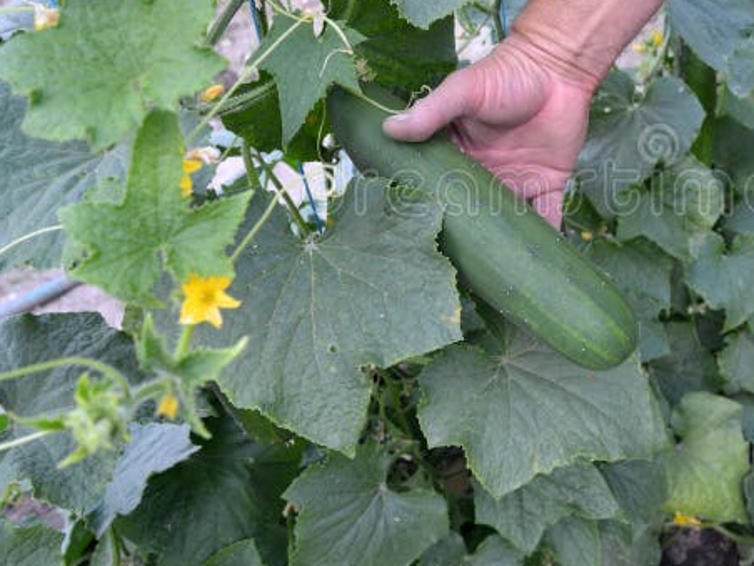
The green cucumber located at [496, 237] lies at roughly 33.7 inches from the camera.
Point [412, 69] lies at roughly 37.4 inches from the camera.
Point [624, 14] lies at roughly 38.0 inches from the camera.
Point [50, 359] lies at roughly 35.0 inches from the camera.
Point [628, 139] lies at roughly 48.8 inches from the camera.
